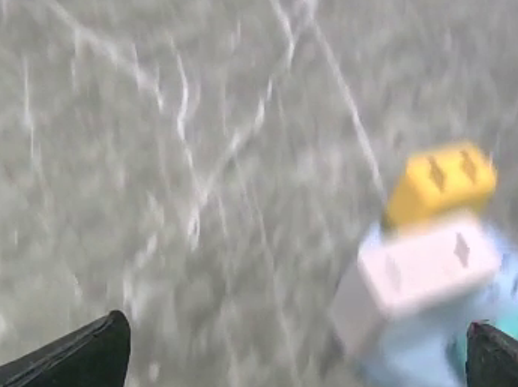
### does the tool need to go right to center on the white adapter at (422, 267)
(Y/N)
Y

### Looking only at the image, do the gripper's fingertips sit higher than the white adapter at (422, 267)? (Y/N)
N

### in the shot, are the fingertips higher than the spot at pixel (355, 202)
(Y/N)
N

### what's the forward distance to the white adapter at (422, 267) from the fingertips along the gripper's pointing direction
5.8 cm

